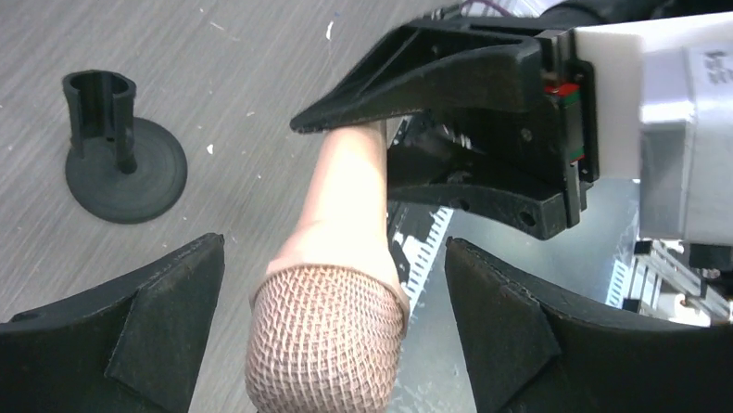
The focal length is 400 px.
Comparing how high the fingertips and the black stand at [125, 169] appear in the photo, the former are lower.
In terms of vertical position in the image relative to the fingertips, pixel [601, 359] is further down.
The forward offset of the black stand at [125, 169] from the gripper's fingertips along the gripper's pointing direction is 183 millimeters.
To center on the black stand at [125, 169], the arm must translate left.
